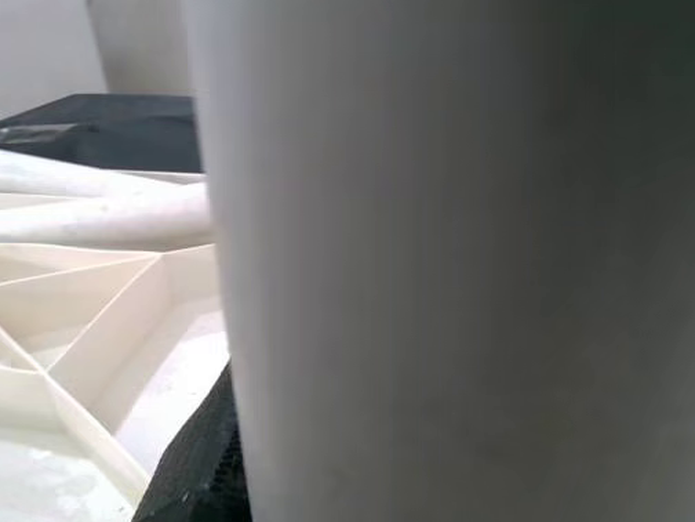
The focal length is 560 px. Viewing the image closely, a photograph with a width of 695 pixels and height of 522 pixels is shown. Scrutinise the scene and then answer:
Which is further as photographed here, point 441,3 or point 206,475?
point 206,475

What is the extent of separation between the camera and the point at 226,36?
1.82 inches

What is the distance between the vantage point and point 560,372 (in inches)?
1.90

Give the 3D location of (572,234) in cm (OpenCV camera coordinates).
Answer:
(1.8, -0.2, 4.3)

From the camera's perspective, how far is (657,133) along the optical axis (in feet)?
0.132

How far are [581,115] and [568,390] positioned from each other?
2.4cm

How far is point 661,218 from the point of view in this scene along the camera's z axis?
1.69 inches

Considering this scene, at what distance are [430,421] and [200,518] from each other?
2.7 centimetres

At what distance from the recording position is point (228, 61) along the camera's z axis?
4.7 centimetres

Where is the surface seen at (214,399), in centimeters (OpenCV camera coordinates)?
(-1.7, 1.8, 7.3)

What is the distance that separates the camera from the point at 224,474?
6.2cm

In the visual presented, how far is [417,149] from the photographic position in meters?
0.043

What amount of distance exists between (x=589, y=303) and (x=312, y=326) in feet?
0.079

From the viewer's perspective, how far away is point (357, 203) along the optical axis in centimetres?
4.6

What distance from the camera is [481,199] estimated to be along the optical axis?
4.3 centimetres

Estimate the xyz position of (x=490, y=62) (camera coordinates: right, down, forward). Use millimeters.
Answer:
(10, -14, 39)

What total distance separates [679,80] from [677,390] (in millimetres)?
28

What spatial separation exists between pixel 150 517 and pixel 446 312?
0.131ft

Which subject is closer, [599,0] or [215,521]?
[599,0]
